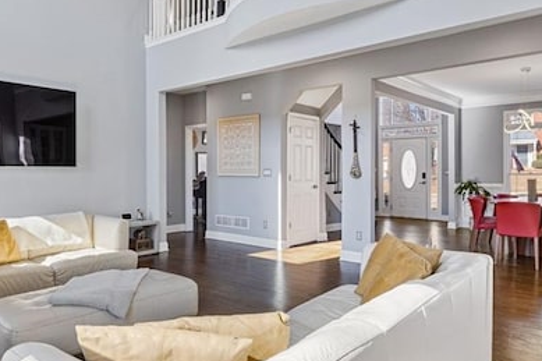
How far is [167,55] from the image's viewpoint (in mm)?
6271

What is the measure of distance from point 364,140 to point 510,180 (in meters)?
4.87

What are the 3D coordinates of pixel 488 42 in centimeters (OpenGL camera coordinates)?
(212, 135, -444)

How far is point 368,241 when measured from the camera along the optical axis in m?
5.59

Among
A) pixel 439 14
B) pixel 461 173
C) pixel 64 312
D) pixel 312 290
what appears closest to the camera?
pixel 64 312

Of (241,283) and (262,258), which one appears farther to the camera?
(262,258)

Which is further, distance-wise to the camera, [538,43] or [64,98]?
[64,98]

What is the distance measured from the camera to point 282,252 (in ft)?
20.7

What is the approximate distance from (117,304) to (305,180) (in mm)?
4919

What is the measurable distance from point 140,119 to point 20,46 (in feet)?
5.78

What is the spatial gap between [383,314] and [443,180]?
9.16 m

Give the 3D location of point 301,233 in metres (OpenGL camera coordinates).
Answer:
(0.48, -0.83, -7.10)

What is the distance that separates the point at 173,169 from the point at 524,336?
256 inches

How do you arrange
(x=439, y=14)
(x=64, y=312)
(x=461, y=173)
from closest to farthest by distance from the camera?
(x=64, y=312) < (x=439, y=14) < (x=461, y=173)

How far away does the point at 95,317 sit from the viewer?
8.34 feet

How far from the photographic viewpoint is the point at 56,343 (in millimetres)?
2409

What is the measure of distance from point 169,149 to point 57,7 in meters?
3.38

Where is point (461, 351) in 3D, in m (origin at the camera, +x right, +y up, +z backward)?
(0.82, -0.74, -1.98)

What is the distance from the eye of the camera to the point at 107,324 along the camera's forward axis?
252 centimetres

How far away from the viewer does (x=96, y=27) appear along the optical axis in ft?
19.7

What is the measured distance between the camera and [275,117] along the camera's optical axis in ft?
22.2

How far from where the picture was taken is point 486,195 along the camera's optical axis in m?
7.46

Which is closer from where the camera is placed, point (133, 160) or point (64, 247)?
point (64, 247)
